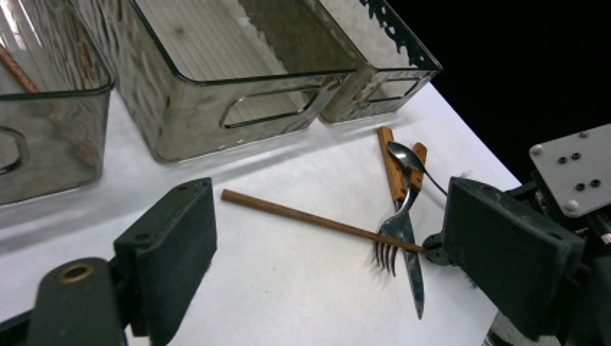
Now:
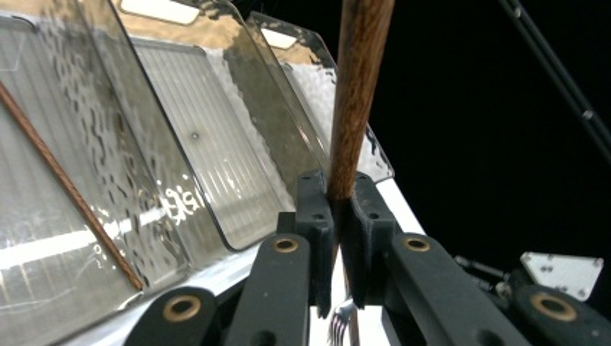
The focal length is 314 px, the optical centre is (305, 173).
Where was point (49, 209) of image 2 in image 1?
out of view
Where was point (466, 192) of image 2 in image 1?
[550, 133]
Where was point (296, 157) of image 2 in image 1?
[305, 47]
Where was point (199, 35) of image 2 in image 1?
out of view
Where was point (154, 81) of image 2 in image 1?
out of view
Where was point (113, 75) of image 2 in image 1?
out of view
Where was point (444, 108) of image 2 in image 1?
[506, 39]
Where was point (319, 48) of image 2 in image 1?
out of view
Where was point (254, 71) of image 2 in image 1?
out of view
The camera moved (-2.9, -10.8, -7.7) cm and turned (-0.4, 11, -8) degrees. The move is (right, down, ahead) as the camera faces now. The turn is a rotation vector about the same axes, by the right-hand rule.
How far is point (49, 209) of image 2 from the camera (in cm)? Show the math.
In image 1: out of view, so can't triangulate
Estimated depth ≈ 21.5 cm
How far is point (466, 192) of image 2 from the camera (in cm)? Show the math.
In image 1: (550, 133)
Lens distortion: small
Corrected for the turn = (550, 133) rotated by (0.4, -11, 8) degrees = (468, 162)
Disparity in y = 162 − 192 = -30 px
Pixels from centre = 162 − 173 = -11 px
Depth = (focal length × move down − pixels from centre × move ahead) / disparity = (314 × (-10.8) − (-11) × (-7.7)) / (-30) = (-3391.2 − 84.7) / (-30) = -3475.9 / (-30) = 115.9 cm
